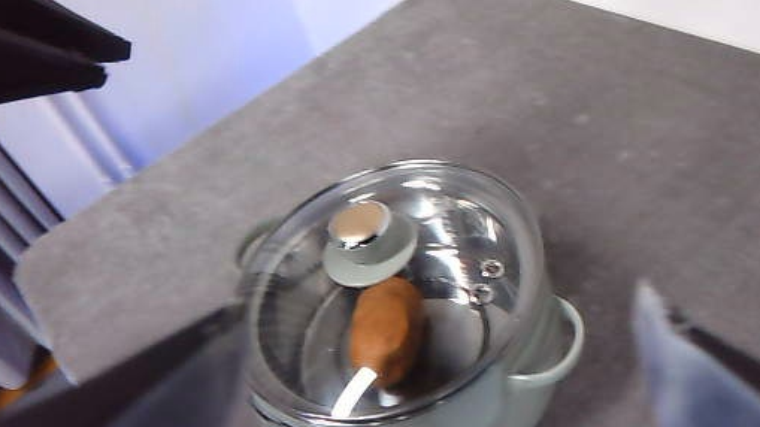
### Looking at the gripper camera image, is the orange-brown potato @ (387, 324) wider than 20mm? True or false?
true

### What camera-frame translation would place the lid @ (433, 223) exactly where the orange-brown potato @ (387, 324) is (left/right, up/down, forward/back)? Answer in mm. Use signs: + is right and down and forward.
-33, +73, -72

